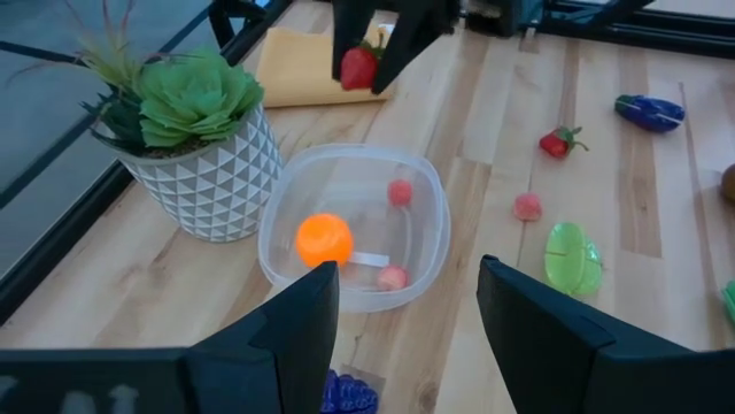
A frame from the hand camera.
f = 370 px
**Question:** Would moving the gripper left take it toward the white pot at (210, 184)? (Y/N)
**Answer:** Y

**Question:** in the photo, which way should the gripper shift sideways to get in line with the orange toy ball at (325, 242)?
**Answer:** left

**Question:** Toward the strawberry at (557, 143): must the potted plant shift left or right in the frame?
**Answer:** right

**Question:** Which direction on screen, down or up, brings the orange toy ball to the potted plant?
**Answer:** up

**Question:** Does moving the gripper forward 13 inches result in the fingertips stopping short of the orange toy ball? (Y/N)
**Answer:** N

